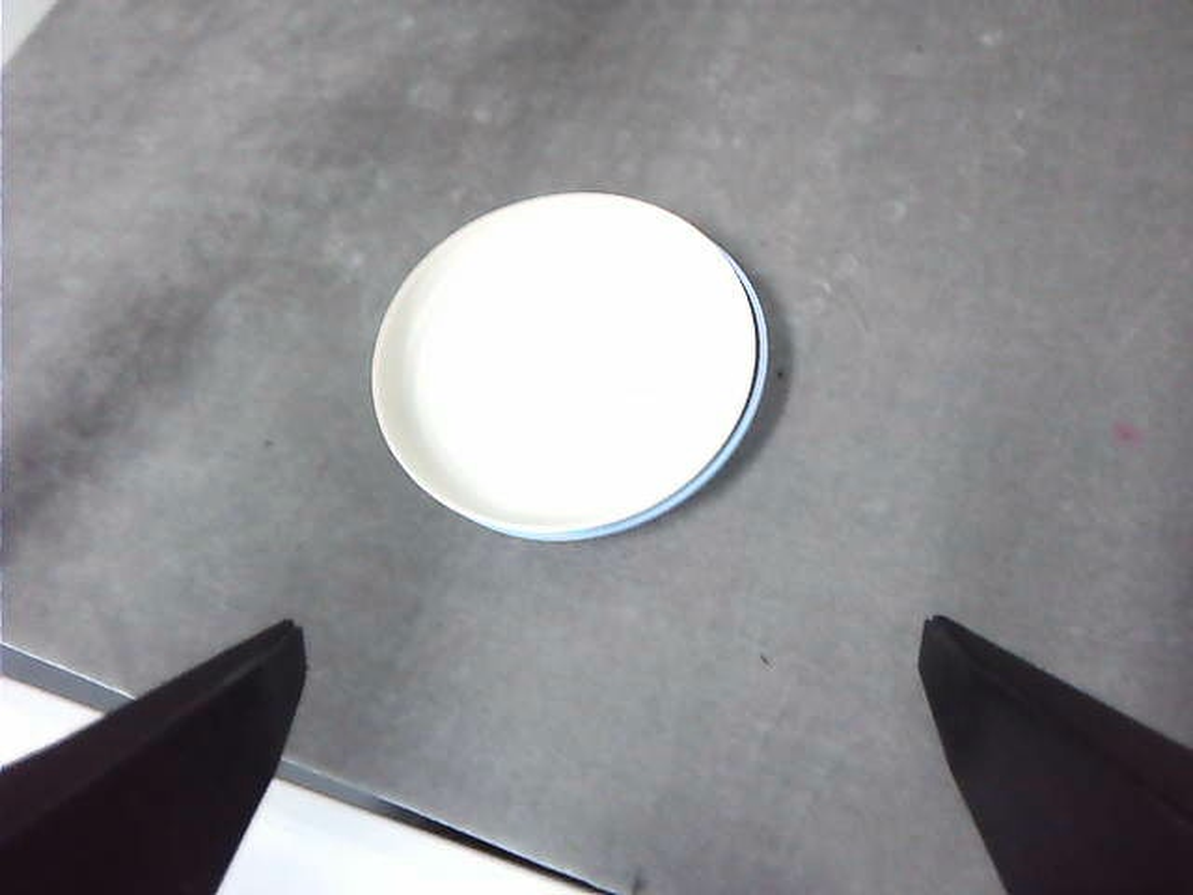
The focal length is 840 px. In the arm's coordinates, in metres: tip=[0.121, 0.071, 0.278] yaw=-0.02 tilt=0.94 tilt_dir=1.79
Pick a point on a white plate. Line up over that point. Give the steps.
White plate: at (569, 358)
Spot straight below the gripper: (803, 837)
Gap right in the image ≈ -0.101 m
Gap up in the image ≈ 0.241 m
Image right, in the arm's axes = (cos(yaw), sin(yaw)) = (cos(-0.02), sin(-0.02)) = (1.000, -0.020)
Image up, in the arm's axes = (-sin(yaw), cos(yaw)) = (0.020, 1.000)
Move = gap right · image right + gap up · image up = -0.101 · (1.000, -0.020) + 0.241 · (0.020, 1.000) = (-0.096, 0.243) m
Target = tip + move = (0.121, 0.071) + (-0.096, 0.243) = (0.025, 0.314) m
Distance to move = √((-0.096)² + 0.243²) = 0.261 m
Lined up before the move (within 0.02 m)? 0.261 ≥ 0.02, so no
